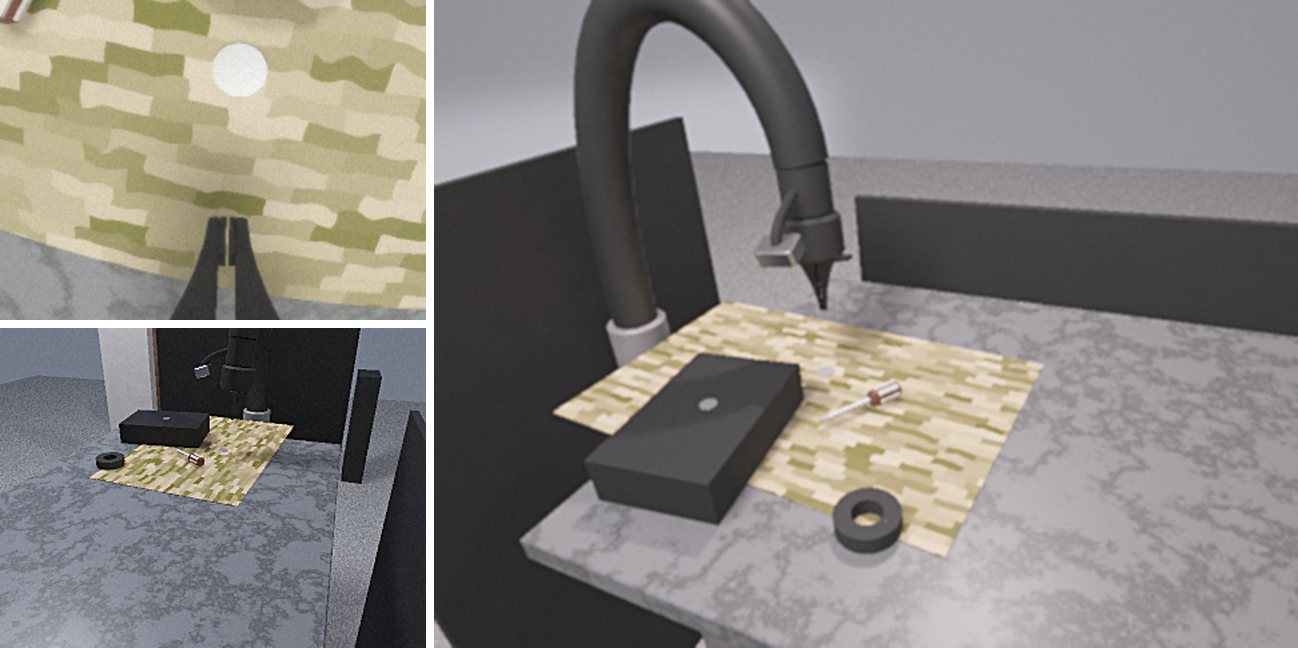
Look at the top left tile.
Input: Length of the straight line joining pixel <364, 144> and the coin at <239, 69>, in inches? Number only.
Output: 2.7
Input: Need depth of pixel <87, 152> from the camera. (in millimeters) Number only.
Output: 217
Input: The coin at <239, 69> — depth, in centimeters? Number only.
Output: 18.4
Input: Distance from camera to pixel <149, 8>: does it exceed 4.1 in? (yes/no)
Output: yes
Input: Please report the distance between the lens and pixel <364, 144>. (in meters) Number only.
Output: 0.194
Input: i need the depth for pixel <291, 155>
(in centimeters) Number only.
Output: 20.2
